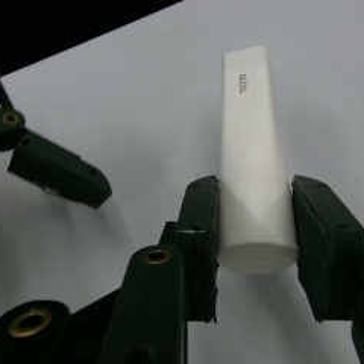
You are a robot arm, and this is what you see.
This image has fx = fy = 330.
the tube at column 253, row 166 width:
17mm
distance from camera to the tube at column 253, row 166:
87mm
